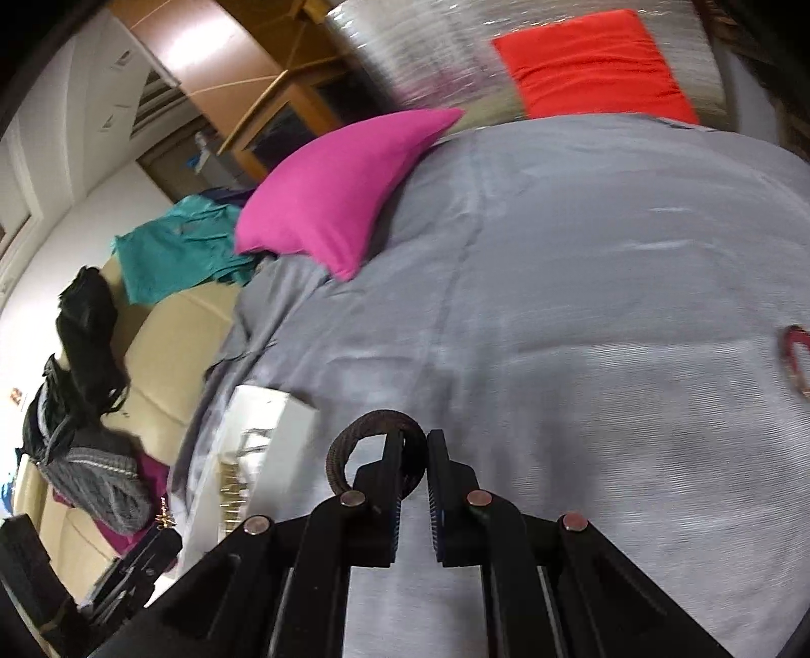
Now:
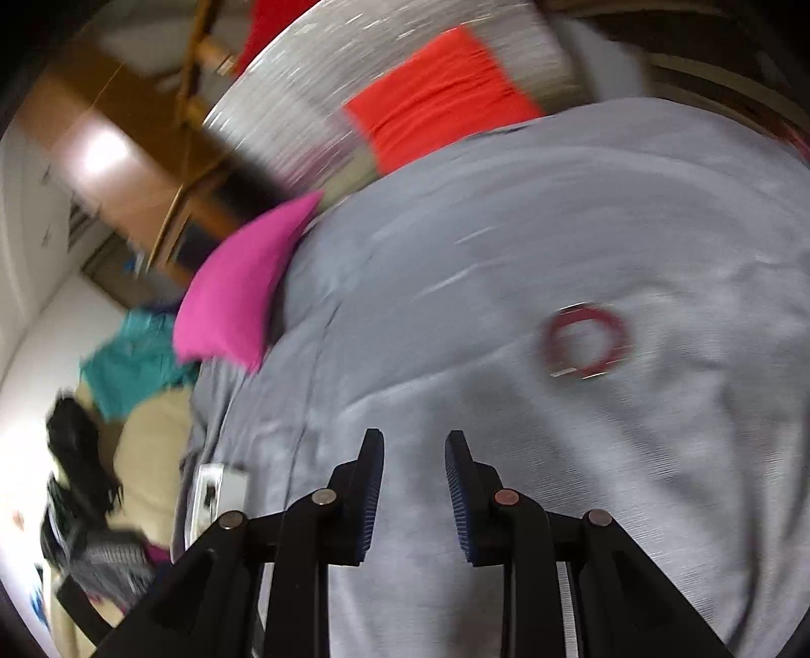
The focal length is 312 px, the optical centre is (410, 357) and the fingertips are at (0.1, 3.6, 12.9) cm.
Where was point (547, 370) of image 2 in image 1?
[793, 381]
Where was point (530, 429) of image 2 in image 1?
[761, 440]
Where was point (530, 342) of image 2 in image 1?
[769, 346]
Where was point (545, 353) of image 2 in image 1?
[786, 363]
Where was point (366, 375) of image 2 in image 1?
[545, 322]
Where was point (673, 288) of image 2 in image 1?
out of view
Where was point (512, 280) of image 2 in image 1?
[737, 274]
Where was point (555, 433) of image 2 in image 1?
[792, 449]
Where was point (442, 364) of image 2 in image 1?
[671, 336]
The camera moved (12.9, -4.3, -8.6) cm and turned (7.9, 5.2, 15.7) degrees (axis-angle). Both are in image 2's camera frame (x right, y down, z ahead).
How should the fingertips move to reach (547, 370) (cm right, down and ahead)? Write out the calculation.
In image 1: (793, 381)
Lens distortion: too large to triangulate
Depth by eye ≈ 19.4 cm
Right of the camera ≈ 9.1 cm
Down from the camera ≈ 0.9 cm
Offset = (right, down, depth) - fingertips = (9.1, 0.9, 19.4) - (0.1, 3.6, 12.9) = (9.0, -2.7, 6.5) cm
Between the fingers? no
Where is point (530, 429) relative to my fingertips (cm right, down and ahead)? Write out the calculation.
In image 1: (761, 440)
Lens distortion: too large to triangulate
Depth by eye ≈ 18.4 cm
Right of the camera ≈ 7.6 cm
Down from the camera ≈ 4.6 cm
Offset = (right, down, depth) - fingertips = (7.6, 4.6, 18.4) - (0.1, 3.6, 12.9) = (7.5, 1.0, 5.5) cm
Between the fingers? no
